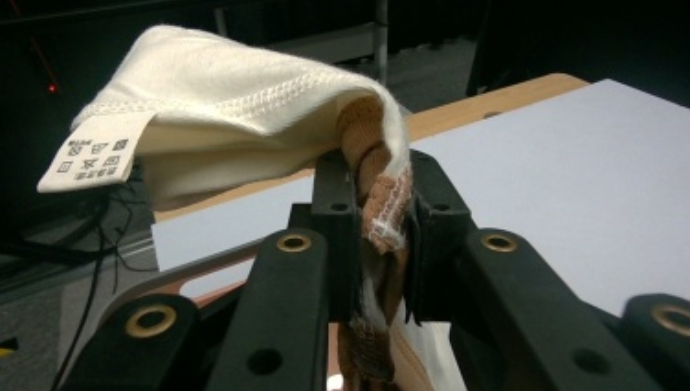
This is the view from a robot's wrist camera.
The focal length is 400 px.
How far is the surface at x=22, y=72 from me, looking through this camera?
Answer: 132.9 centimetres
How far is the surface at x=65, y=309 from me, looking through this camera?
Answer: 123.5 centimetres
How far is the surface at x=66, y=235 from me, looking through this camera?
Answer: 143.5 centimetres
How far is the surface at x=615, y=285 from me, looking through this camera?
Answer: 38.0 centimetres
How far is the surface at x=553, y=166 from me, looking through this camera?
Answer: 52.9 centimetres
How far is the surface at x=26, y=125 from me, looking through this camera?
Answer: 136.0 centimetres
